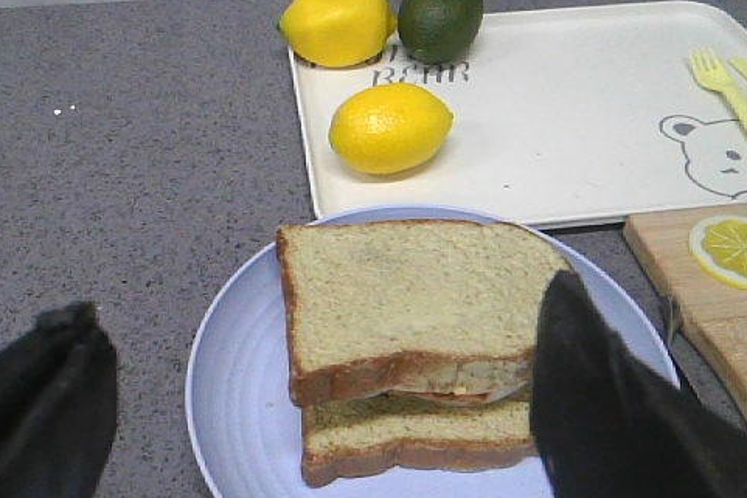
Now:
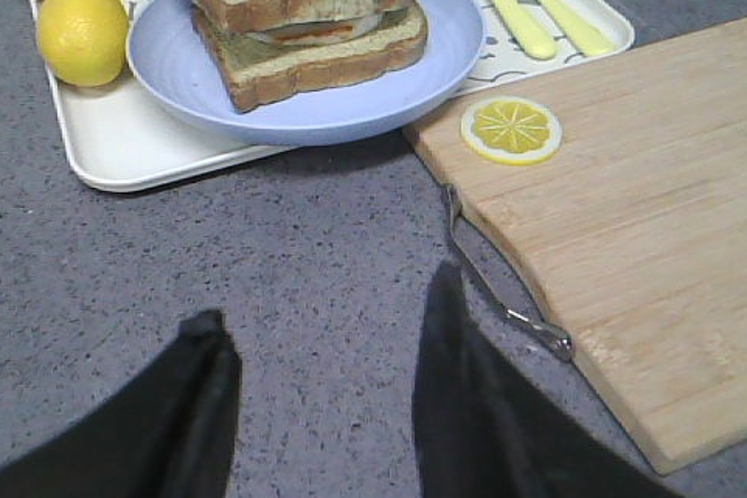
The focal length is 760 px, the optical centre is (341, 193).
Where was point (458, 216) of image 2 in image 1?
[678, 332]
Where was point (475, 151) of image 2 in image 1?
[704, 267]
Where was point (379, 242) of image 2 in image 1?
hidden
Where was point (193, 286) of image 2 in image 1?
hidden
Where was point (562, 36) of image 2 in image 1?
out of view
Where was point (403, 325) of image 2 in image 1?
hidden
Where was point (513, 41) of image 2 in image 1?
out of view
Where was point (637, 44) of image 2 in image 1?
out of view
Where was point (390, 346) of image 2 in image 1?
hidden
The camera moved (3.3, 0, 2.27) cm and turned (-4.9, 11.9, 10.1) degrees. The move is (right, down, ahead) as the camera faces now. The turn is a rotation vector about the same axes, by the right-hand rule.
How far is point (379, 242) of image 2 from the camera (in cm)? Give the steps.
Match in image 1: hidden, so can't triangulate
Estimated depth ≈ 40.4 cm
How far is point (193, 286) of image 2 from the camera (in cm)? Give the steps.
Match in image 1: hidden, so can't triangulate
Estimated depth ≈ 38.4 cm
